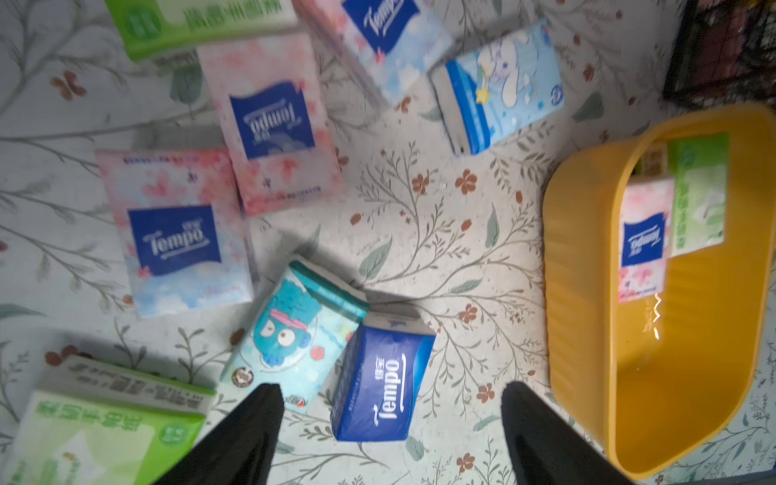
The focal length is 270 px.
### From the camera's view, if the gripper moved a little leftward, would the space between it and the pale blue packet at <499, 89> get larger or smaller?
Larger

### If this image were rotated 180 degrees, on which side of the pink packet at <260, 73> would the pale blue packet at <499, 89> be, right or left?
Left

